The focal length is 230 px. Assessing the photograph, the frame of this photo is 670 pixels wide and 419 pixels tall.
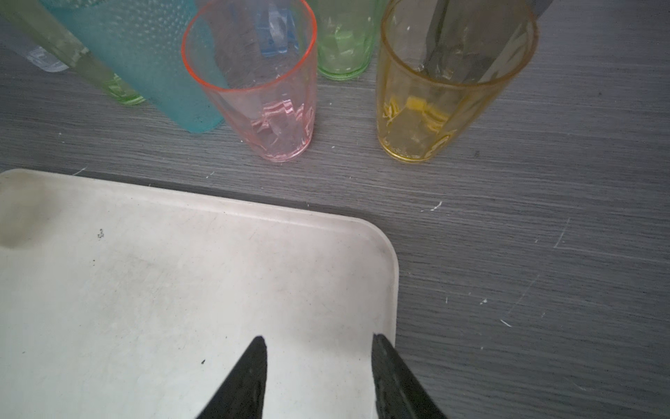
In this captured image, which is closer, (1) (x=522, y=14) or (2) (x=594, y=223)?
(1) (x=522, y=14)

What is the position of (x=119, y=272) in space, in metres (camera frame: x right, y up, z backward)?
(-0.173, -0.048, -0.196)

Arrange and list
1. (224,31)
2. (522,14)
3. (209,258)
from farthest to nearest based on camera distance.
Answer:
1. (209,258)
2. (224,31)
3. (522,14)

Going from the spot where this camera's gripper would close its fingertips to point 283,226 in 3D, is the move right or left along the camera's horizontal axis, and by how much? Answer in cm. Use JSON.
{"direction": "left", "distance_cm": 3.7}

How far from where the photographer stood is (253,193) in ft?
0.69

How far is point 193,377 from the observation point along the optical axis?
0.548 ft

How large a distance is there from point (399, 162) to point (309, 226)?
95 millimetres

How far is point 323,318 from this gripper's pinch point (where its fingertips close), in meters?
0.08

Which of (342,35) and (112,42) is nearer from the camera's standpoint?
(112,42)

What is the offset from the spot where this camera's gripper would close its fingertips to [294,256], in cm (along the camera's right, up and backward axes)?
(-2.6, 1.7, -9.3)

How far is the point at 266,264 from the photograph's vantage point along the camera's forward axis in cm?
18.8

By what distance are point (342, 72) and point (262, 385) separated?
24.2 cm

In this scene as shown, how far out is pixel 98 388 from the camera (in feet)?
0.56

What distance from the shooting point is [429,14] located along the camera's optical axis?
0.16 meters

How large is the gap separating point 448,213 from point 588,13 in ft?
0.87

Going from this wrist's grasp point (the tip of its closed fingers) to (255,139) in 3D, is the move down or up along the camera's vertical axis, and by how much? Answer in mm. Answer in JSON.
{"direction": "up", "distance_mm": 101}

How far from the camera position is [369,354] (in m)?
0.16

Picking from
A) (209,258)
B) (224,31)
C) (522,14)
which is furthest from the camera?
(209,258)

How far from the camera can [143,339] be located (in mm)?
178

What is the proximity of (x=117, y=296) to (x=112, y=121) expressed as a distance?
0.18 meters

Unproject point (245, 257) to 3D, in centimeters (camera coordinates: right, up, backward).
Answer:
(-6.6, -3.5, -19.1)

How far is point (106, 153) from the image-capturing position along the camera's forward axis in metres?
0.24

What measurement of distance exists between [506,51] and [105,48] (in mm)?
242

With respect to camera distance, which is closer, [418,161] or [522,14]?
[522,14]

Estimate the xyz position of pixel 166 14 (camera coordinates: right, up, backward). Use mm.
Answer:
(-99, 113, -145)

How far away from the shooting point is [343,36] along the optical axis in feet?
0.65
